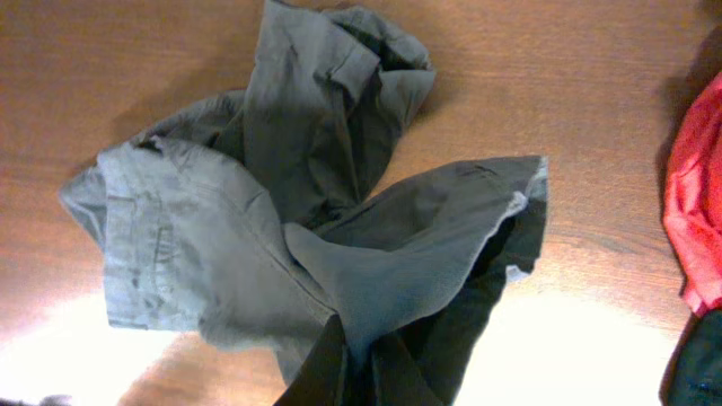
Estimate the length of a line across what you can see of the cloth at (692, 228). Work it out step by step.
Physical size ≈ 21.0 cm
Opposite edges: (692, 104), (692, 310)
Size in the image = 310 − 104 = 206 px
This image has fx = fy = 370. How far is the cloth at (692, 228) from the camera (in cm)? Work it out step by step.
Distance from the camera = focal length × physical size / size in the image = 370 × 21.0 / 206 = 37.7 cm
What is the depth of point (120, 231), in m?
0.424
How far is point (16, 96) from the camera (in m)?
0.505
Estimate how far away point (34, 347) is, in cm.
50.7
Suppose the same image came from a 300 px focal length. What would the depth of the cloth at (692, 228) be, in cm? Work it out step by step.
Distance from the camera = focal length × physical size / size in the image = 300 × 21.0 / 206 = 30.6 cm
